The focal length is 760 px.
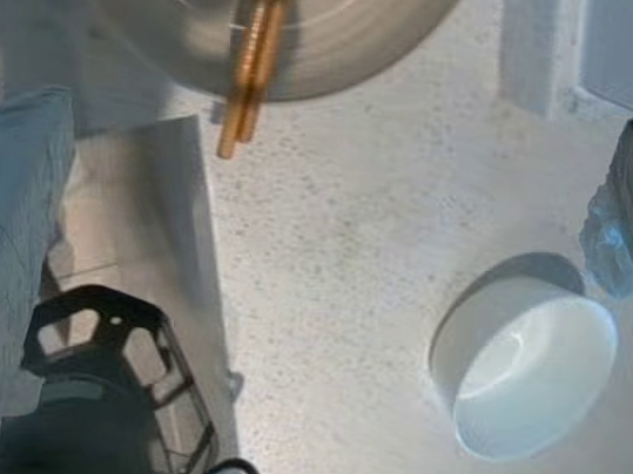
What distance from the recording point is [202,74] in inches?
12.46

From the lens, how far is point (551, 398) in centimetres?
51.4

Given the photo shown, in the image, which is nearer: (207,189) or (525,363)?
(207,189)

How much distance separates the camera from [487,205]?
17.24 inches

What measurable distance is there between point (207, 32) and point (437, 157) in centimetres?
14.9

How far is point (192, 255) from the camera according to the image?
1.295ft

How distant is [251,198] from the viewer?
1.240 ft

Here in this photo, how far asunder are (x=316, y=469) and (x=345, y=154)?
21.0 centimetres

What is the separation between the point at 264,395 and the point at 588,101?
0.771 feet

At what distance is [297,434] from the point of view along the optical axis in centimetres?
46.4

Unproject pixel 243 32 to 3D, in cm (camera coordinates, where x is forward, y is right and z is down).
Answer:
(31.9, -3.1, -8.8)

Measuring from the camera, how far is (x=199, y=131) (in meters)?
0.351

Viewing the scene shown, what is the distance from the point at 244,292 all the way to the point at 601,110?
20.4cm

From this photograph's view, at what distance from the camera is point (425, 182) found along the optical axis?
1.358ft

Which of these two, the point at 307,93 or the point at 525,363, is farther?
the point at 525,363

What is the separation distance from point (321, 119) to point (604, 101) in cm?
14.2

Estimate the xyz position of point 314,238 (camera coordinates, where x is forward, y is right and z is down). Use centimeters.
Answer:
(40.2, -0.2, 0.0)

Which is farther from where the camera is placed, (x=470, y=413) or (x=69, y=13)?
(x=470, y=413)

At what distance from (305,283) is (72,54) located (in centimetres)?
17.3

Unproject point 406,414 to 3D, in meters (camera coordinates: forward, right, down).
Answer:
(0.489, 0.055, 0.110)

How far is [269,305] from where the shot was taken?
0.412 metres
